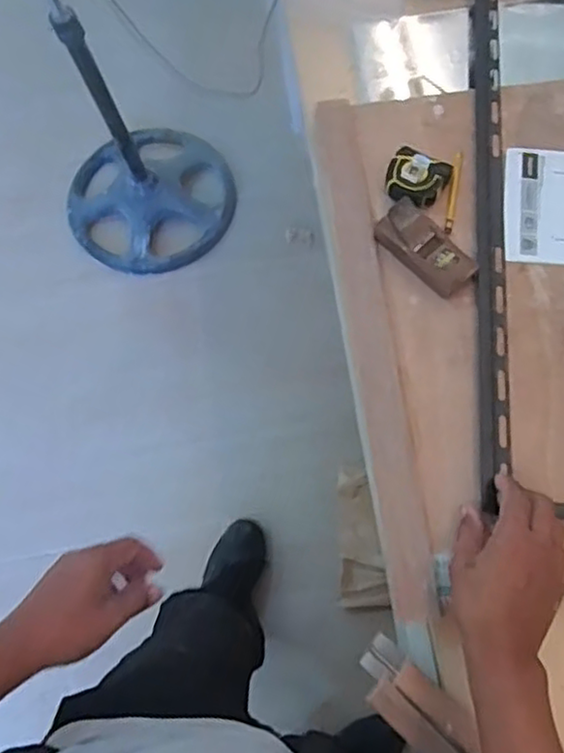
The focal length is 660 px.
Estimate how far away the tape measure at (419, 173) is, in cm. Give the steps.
Edges: (389, 161), (447, 186)
Physical size across the line of sight ≈ 6.6 cm
Apparent size = √((447 - 389)² + (186 - 161)²) = 63 px
Depth = focal length · physical size / apparent size = 660 · 6.6 / 63 = 69.1 cm
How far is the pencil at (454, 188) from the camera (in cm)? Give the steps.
Edges: (459, 152), (447, 232)
Physical size across the line of sight ≈ 8.5 cm
Apparent size = √((459 - 447)² + (232 - 152)²) = 81 px
Depth = focal length · physical size / apparent size = 660 · 8.5 / 81 = 69.3 cm
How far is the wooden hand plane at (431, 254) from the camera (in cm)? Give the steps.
Edges: (386, 214), (467, 284)
Physical size across the line of sight ≈ 10.7 cm
Apparent size = √((467 - 386)² + (284 - 214)²) = 107 px
Depth = focal length · physical size / apparent size = 660 · 10.7 / 107 = 66.0 cm
